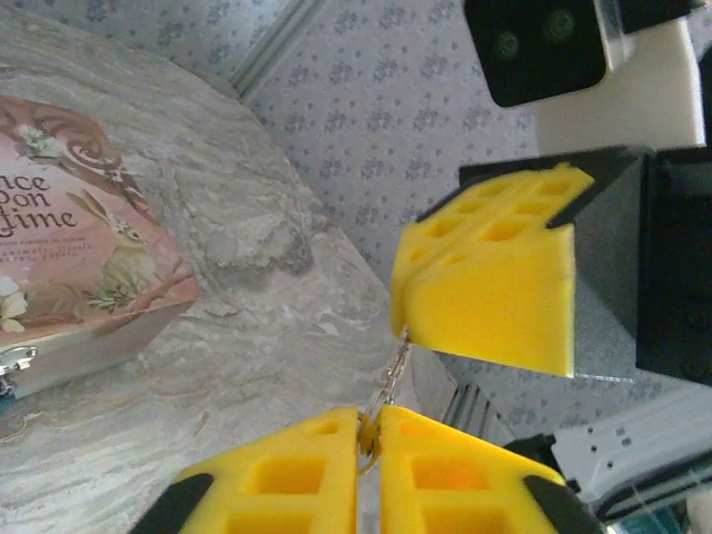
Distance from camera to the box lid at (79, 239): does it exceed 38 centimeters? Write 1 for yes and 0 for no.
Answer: 0
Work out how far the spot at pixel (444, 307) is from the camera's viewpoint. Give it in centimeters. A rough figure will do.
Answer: around 10 centimeters
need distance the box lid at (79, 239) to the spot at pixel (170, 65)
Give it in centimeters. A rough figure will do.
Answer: around 54 centimeters
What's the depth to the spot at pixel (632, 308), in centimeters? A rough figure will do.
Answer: around 11 centimeters
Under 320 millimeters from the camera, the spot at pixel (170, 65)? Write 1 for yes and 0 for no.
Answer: 0
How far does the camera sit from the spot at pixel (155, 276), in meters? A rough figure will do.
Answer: around 0.29 meters
